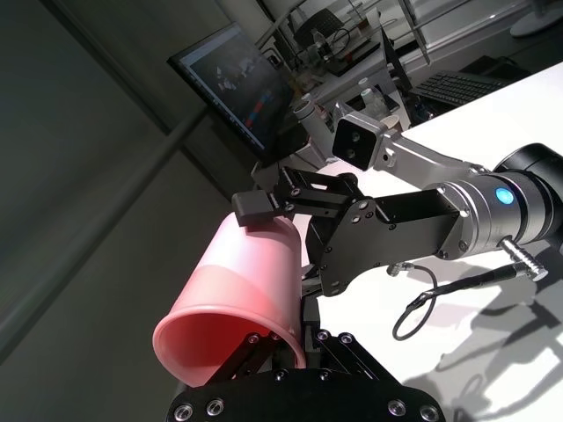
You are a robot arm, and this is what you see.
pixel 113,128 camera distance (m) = 1.15
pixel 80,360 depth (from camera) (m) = 0.76
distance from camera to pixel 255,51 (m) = 1.44
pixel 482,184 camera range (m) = 0.22
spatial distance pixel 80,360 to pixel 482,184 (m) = 0.86
